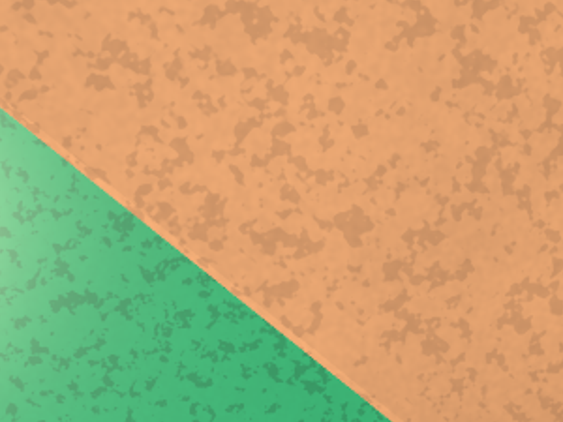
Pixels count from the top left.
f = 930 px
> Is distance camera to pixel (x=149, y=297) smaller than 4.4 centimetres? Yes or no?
No.
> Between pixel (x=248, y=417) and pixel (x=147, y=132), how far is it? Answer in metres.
Roughly 0.042 metres in a straight line.
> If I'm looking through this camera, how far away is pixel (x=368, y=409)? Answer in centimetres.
Roughly 10.5 centimetres.
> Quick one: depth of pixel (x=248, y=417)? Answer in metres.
Roughly 0.103 metres.
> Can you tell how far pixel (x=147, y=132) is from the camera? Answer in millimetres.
74 millimetres or so.
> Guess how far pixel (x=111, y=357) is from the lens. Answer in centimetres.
10.0 centimetres, roughly.
